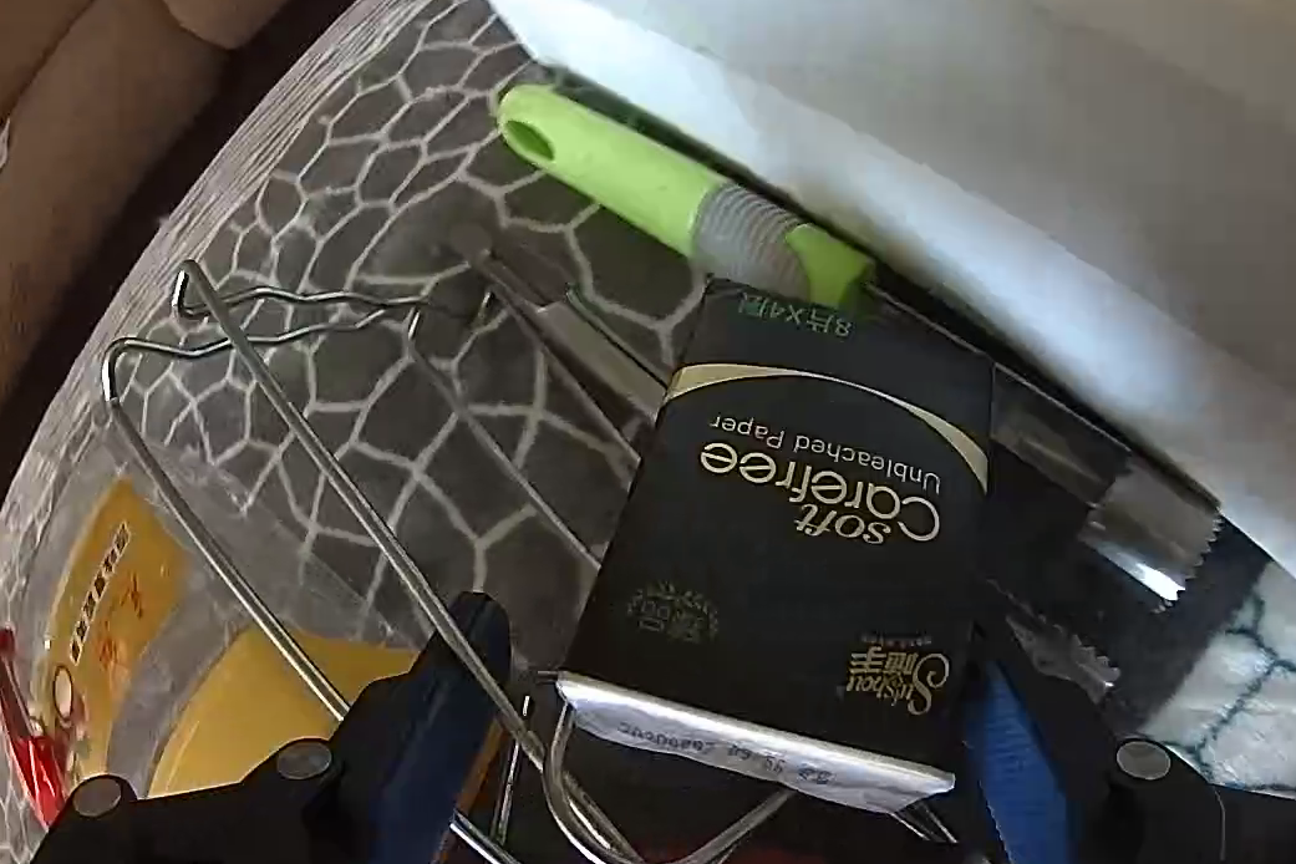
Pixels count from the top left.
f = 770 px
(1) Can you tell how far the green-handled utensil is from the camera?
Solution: 163 mm.
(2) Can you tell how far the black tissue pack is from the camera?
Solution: 108 mm.
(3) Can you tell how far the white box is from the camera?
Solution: 76 mm.
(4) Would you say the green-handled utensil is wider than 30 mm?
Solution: No.
